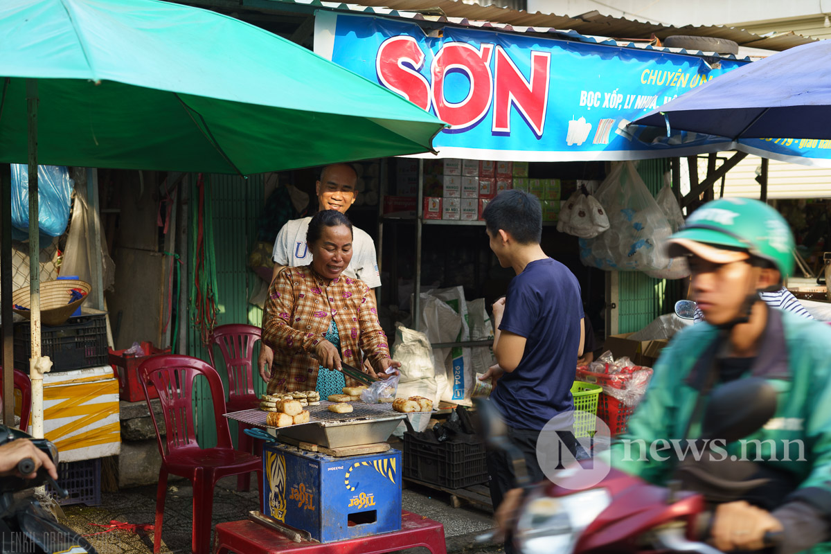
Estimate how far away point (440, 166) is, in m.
6.719
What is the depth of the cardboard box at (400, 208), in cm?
669.5
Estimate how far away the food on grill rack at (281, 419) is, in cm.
339.3
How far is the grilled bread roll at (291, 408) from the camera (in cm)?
348.0
